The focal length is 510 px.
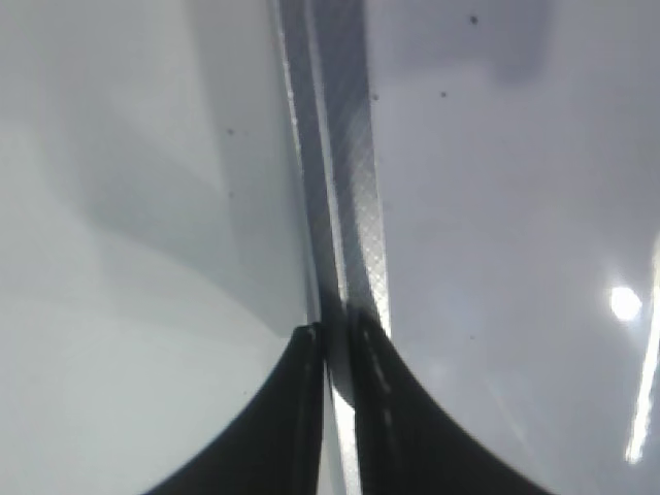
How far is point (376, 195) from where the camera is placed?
120mm

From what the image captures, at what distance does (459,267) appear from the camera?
0.430ft

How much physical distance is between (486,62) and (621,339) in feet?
0.303

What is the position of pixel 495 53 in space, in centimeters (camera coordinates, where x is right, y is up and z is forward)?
(3.6, 3.8, 11.0)

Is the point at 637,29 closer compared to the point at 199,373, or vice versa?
the point at 637,29

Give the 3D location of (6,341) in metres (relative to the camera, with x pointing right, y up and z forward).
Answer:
(-0.079, -0.027, 0.125)

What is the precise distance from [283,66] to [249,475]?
79 millimetres

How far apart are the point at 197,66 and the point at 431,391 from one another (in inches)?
4.21

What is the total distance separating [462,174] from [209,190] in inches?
2.34

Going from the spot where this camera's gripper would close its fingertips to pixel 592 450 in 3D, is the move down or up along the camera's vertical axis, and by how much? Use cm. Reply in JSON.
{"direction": "down", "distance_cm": 3.9}

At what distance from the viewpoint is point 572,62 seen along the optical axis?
0.113m

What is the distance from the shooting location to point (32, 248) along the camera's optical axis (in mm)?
117

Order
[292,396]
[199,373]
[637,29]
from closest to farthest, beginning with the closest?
[292,396]
[637,29]
[199,373]

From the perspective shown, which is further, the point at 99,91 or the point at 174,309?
the point at 174,309

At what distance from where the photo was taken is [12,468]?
14.1 cm

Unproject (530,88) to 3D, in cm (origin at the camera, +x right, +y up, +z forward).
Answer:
(4.5, 3.2, 11.4)

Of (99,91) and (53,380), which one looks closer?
(99,91)

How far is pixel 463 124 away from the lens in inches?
4.56

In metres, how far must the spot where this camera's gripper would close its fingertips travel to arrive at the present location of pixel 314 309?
0.017

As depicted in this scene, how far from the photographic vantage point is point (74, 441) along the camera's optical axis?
0.140m

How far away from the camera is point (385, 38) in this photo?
0.107 m

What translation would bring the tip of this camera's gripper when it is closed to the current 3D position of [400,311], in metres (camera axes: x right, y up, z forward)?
(0.016, 0.010, 0.014)

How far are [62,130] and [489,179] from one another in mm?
96

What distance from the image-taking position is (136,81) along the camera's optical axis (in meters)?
0.106

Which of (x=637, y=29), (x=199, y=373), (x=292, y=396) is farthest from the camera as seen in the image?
(x=199, y=373)

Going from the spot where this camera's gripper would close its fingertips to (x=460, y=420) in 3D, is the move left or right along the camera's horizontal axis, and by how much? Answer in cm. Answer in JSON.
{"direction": "right", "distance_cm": 3.7}

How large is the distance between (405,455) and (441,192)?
0.222 ft
